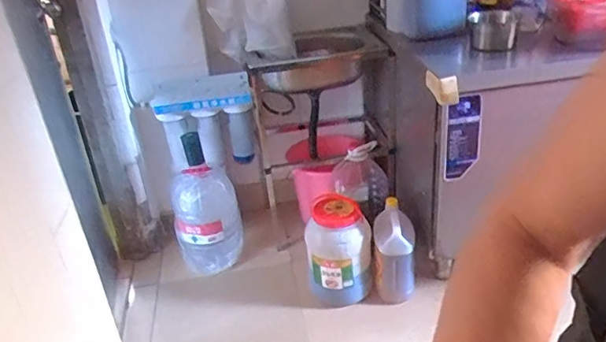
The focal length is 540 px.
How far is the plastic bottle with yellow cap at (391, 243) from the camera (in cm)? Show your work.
Edges: (392, 196), (397, 304)
Physical size ≈ 35.2 cm
Apparent size = √((397 − 392)² + (304 − 196)²) = 108 px
Distance from the camera = focal length × physical size ÷ apparent size = 540 × 35.2 ÷ 108 = 176.0 cm
